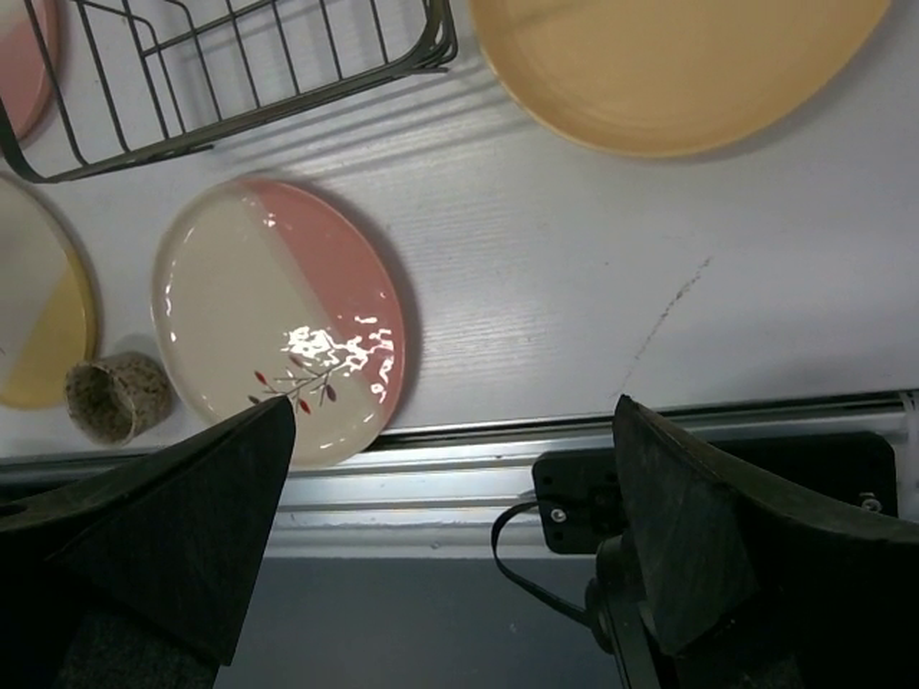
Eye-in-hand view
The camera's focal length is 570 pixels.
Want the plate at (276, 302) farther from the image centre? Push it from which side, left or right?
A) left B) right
B) right

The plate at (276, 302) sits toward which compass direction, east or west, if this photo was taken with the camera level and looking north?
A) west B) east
A) west

